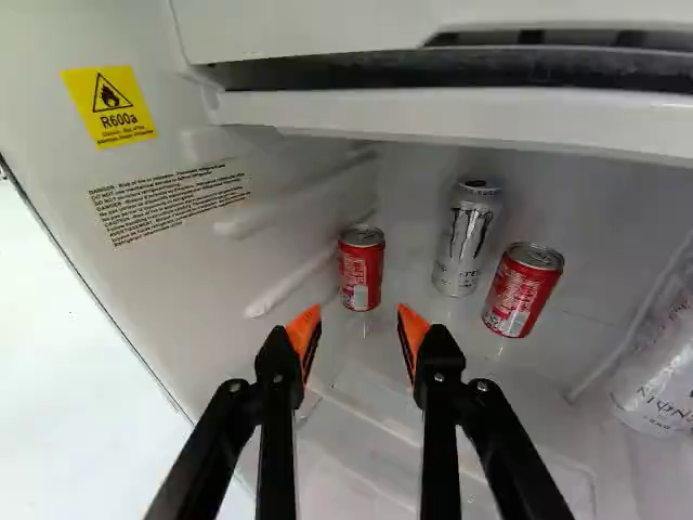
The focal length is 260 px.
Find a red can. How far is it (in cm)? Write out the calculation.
Position in the image: (360, 270)
Opposite edges: (361, 225), (361, 311)
Apparent size = 311 - 225 = 86 px
Physical size ≈ 11.0 cm
Depth = focal length × physical size / apparent size = 260 × 11.0 / 86 = 33.3 cm
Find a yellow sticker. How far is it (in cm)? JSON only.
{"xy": [109, 106], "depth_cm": 11.8}
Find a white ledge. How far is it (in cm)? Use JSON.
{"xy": [466, 112], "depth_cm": 9.9}
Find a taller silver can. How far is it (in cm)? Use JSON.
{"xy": [466, 239], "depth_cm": 31.3}
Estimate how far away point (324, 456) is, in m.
0.370
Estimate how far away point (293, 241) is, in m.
0.262
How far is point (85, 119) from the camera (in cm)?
11.2
